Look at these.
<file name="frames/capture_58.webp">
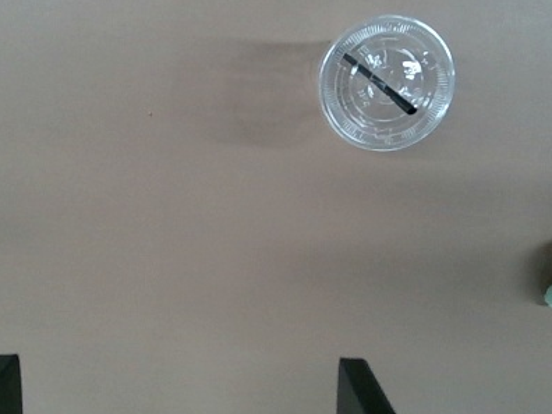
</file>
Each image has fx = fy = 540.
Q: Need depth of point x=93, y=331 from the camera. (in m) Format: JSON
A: {"result_m": 0.597}
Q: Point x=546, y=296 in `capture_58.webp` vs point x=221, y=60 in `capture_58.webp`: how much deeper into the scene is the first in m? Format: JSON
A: {"result_m": 0.100}
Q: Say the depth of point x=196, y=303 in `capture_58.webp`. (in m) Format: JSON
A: {"result_m": 0.597}
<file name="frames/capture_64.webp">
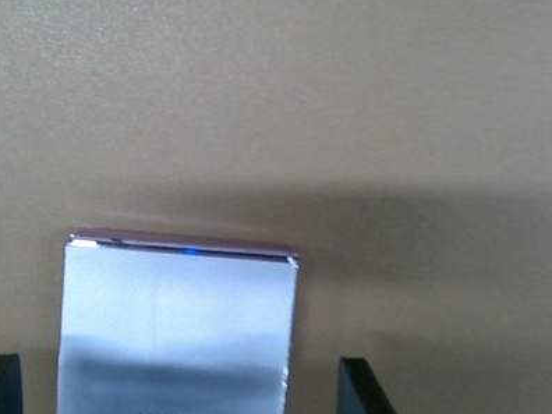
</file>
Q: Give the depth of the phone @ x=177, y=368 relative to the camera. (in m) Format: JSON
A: {"result_m": 0.176}
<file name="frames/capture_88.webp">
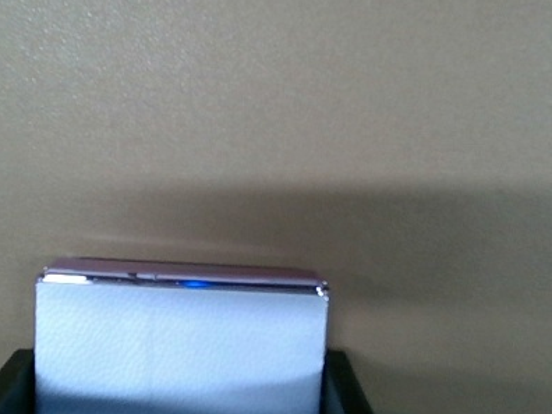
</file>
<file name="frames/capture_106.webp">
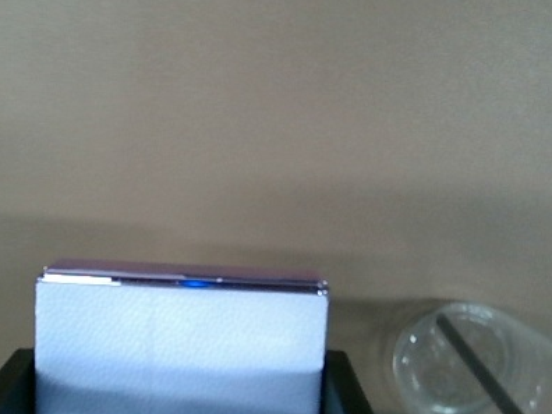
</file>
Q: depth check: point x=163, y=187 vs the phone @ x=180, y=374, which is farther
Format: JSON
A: {"result": "point x=163, y=187"}
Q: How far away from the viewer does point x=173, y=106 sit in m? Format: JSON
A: {"result_m": 0.235}
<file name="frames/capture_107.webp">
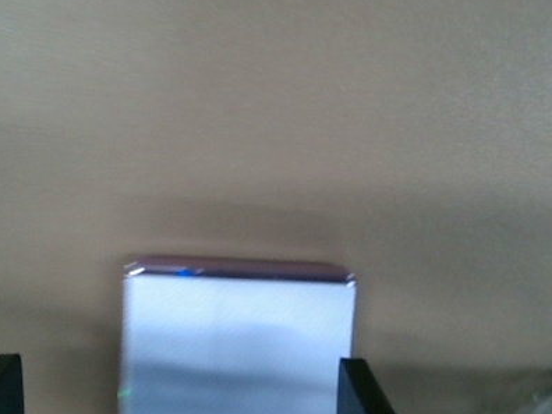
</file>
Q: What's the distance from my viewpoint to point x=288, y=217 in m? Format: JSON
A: {"result_m": 0.189}
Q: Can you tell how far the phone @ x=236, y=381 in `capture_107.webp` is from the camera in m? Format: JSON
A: {"result_m": 0.183}
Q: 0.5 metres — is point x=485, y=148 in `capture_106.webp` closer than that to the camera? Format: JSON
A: {"result": true}
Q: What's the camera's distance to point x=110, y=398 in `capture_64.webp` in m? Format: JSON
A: {"result_m": 0.176}
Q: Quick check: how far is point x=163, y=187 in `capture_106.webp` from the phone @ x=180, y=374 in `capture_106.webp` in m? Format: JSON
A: {"result_m": 0.117}
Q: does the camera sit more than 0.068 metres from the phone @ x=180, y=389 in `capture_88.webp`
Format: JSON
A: {"result": true}
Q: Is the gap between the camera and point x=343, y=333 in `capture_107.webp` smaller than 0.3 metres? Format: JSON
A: {"result": true}
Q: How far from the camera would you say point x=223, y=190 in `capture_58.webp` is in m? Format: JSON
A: {"result_m": 0.559}
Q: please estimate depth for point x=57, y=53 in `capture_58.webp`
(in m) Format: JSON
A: {"result_m": 0.501}
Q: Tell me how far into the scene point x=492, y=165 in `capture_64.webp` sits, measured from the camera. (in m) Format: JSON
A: {"result_m": 0.188}
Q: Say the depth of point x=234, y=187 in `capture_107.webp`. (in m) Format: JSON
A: {"result_m": 0.185}
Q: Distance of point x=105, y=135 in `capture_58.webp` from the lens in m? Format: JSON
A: {"result_m": 0.530}
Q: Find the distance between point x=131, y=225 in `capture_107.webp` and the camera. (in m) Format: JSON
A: {"result_m": 0.185}
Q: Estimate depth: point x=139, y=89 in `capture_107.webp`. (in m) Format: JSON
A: {"result_m": 0.177}
